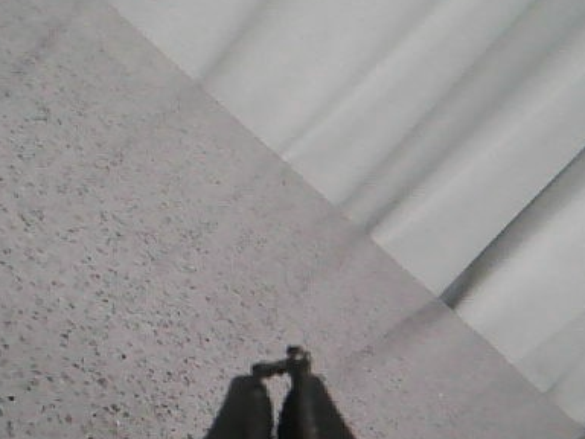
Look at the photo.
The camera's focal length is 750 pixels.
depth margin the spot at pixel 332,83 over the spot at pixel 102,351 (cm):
34.7
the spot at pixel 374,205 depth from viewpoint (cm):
66.5
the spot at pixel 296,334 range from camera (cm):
38.7
